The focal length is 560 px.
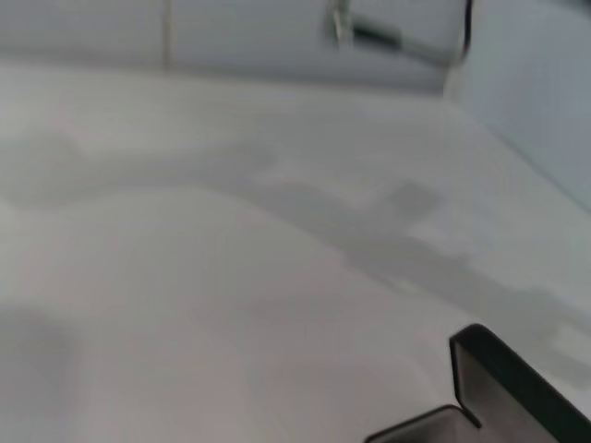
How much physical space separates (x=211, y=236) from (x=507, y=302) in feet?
0.726

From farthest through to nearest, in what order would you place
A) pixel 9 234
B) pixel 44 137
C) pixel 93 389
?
pixel 44 137, pixel 9 234, pixel 93 389

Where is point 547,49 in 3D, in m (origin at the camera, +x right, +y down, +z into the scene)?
(0.246, -0.174, 0.566)

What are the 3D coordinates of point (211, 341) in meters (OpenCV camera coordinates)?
(-0.054, 0.070, 0.332)

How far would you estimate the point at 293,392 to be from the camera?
31.2cm

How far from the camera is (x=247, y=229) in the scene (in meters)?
0.428

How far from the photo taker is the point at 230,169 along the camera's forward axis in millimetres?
503

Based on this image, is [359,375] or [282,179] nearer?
[359,375]

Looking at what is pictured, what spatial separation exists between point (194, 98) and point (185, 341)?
13.98 inches

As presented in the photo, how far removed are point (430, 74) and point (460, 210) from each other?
1.002ft

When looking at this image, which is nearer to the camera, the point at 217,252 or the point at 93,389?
the point at 93,389

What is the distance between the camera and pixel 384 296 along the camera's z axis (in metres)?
0.389

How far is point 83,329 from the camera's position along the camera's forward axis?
32.6 centimetres

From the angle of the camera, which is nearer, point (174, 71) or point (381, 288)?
point (381, 288)

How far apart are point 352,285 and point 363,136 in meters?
0.258

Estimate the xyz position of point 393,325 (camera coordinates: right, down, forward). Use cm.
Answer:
(6.0, 6.7, 36.8)

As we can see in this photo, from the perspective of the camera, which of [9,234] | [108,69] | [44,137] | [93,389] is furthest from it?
[108,69]

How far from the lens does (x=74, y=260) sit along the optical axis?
14.60 inches

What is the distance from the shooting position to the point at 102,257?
1.237 ft

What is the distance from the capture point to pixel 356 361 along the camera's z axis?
33.8 centimetres

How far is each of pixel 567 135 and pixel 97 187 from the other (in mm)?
435

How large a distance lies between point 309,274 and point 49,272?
17.0cm

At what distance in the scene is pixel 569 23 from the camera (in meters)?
0.537
